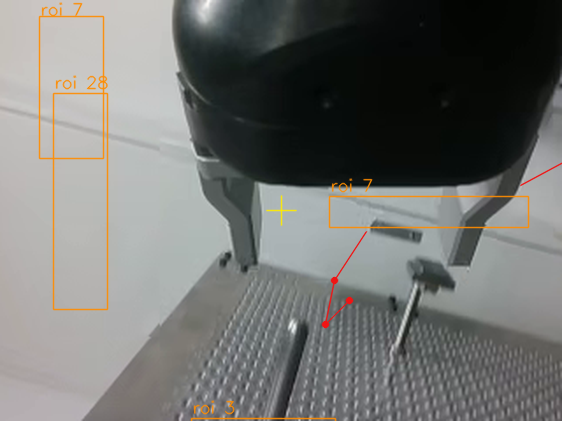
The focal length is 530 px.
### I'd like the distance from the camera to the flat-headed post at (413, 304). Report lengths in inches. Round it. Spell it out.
twenty-three inches

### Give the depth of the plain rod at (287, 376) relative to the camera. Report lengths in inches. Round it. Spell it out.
eleven inches

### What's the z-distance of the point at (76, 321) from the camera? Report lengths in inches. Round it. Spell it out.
fifty-four inches

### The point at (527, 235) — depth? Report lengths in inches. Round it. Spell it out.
forty-seven inches

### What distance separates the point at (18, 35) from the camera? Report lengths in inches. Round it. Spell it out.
fifty-seven inches

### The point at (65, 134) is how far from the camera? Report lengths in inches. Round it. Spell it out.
forty-nine inches

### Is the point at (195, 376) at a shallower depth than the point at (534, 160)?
yes

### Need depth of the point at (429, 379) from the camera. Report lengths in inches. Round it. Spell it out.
twenty-two inches

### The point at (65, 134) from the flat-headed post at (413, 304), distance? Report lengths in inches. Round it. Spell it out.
thirty-seven inches

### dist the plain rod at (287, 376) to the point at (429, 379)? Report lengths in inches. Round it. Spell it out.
thirteen inches

